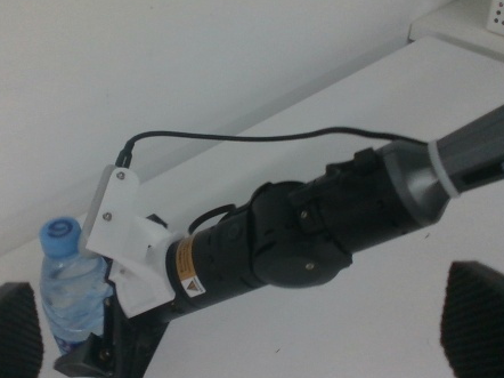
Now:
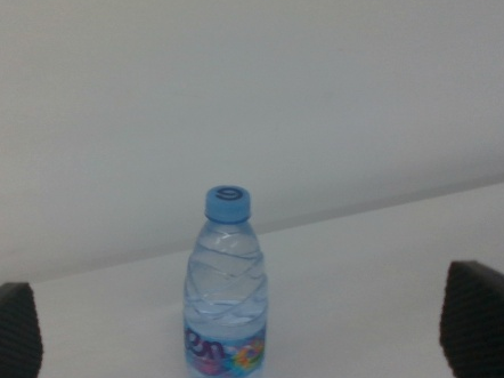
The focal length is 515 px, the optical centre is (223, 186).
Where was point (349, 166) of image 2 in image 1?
[186, 105]
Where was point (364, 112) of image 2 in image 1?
[189, 56]
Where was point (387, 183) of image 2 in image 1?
[224, 110]
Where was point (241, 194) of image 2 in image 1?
[70, 227]
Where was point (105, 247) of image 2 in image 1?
out of view
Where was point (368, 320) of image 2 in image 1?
hidden
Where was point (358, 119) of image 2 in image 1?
[185, 63]
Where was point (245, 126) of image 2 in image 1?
[76, 98]
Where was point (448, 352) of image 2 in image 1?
on the gripper
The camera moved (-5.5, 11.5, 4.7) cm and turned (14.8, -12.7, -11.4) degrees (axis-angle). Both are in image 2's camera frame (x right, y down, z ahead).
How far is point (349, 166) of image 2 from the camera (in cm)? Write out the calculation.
Match in image 1: (186, 105)
Lens distortion: small
Without the rotation = (186, 105) rotated by (-14.8, 12.7, 11.4) degrees = (304, 244)
Disparity in y = 244 - 166 = 78 px
Pixels from centre = 244 - 186 = 58 px
Depth = (focal length · move down - pixels from centre · move ahead) / disparity = (515 · 11.5 - 58 · 4.7) / 78 = (5922.5 - 272.6) / 78 = 5649.9 / 78 = 72.4 cm
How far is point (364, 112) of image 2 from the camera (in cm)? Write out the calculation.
Match in image 1: (189, 56)
Lens distortion: small
Without the rotation = (189, 56) rotated by (-14.8, 12.7, 11.4) degrees = (316, 198)
Disparity in y = 198 - 112 = 86 px
Pixels from centre = 198 - 186 = 12 px
Depth = (focal length · move down - pixels from centre · move ahead) / disparity = (515 · 11.5 - 12 · 4.7) / 86 = (5922.5 - 56.4) / 86 = 5866.1 / 86 = 68.2 cm
